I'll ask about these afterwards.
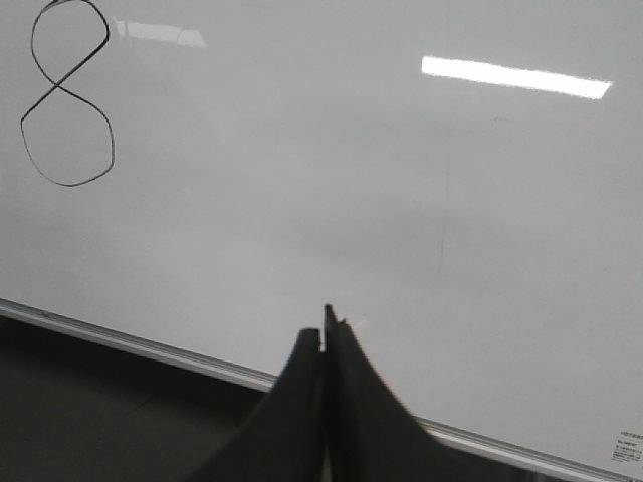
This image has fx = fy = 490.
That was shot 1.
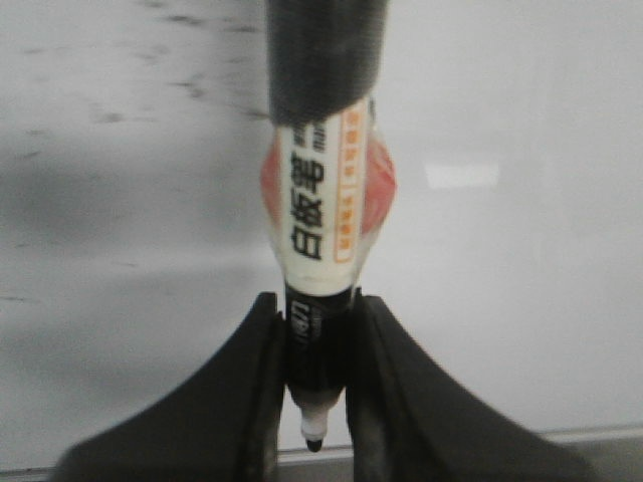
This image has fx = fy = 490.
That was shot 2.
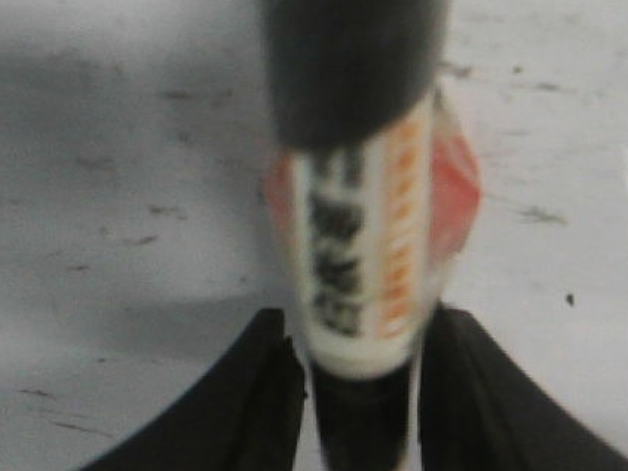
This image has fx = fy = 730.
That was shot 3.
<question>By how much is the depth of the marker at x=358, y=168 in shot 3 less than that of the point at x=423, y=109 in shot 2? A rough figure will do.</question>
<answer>6 cm.</answer>
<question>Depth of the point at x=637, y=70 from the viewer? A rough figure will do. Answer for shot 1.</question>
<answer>32 cm.</answer>
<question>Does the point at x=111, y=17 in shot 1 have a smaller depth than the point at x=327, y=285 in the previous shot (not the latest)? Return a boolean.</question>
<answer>False</answer>
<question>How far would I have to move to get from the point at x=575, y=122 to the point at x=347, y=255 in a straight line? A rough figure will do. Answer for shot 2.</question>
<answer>10 cm.</answer>
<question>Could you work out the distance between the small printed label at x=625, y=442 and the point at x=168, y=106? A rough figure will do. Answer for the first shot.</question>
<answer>46 cm.</answer>
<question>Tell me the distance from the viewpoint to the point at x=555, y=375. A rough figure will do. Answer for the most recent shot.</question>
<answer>14 cm.</answer>
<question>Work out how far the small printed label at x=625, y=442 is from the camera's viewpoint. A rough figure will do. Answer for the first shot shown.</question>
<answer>39 cm.</answer>
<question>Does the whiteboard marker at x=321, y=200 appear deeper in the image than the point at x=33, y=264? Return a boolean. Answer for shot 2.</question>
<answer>False</answer>
